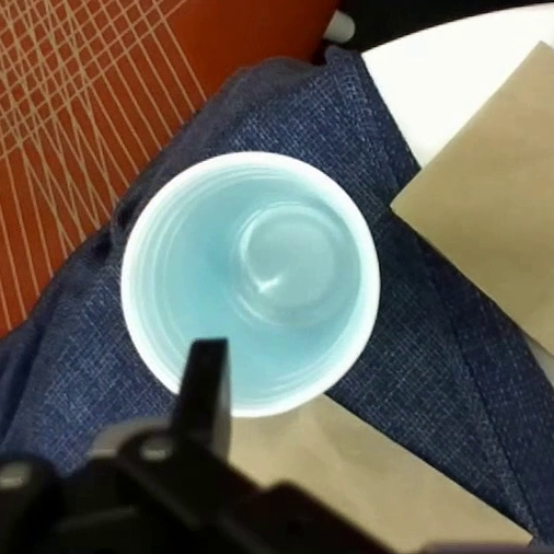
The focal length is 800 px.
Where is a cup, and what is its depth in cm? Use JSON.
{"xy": [250, 263], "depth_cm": 40.4}
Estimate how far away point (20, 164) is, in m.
0.696
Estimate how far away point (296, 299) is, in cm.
40.3
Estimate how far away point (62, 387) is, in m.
0.432
